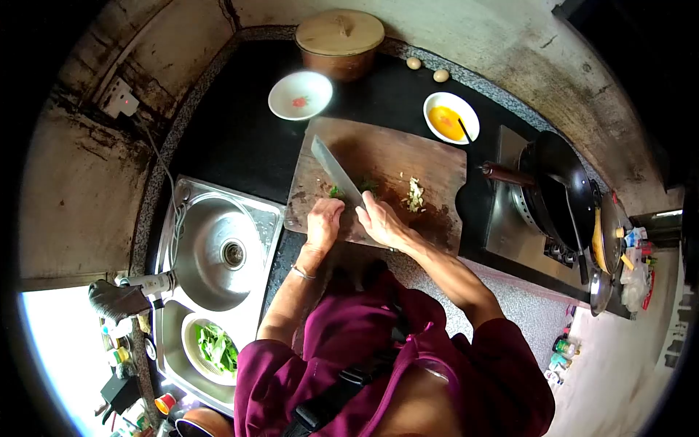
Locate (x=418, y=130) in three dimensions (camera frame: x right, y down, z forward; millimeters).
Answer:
(177, -314, 611)

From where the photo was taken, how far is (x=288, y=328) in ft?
1.25

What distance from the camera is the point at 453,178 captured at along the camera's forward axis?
1.708ft

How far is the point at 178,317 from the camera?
58.1 centimetres

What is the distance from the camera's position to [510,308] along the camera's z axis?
55.06 inches

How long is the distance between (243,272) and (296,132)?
49.9cm

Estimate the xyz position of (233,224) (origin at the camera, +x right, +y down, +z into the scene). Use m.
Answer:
(-0.438, -0.030, 0.682)

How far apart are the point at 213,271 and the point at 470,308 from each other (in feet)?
2.63

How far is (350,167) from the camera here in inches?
20.11

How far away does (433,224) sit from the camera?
1.681ft

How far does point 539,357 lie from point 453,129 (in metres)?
2.32

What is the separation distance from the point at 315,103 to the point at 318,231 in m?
0.37

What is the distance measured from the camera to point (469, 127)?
53.4cm

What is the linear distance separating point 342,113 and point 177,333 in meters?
0.96

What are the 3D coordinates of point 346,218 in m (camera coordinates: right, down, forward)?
(-0.030, -0.032, 0.502)

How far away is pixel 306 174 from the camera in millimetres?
500

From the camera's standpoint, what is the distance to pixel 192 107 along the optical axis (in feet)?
1.65

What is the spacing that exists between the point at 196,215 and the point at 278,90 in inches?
19.97
